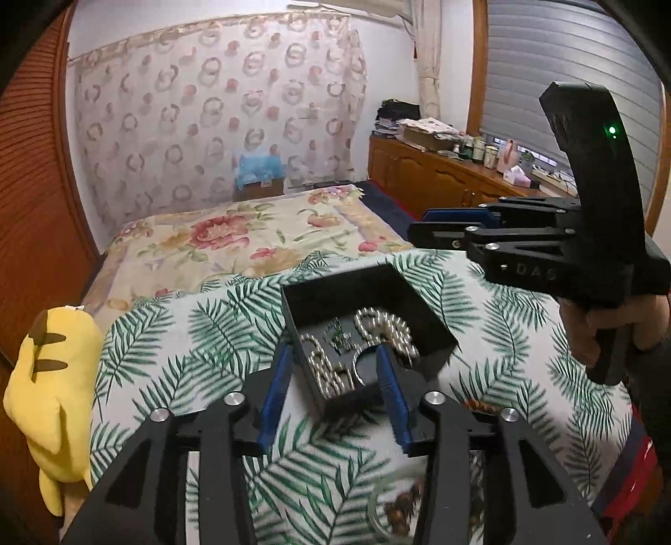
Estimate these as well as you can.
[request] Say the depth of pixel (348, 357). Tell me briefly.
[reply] Depth: 10.1 inches.
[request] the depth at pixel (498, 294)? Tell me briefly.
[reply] Pixel (498, 294) sits about 13.5 inches away.
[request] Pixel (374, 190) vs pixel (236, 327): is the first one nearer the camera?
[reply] no
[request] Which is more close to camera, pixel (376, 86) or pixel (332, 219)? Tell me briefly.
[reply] The closer one is pixel (332, 219).
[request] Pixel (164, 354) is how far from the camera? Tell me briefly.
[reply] Maybe 9.6 inches.
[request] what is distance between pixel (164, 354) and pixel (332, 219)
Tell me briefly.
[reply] 39.0 inches or so.
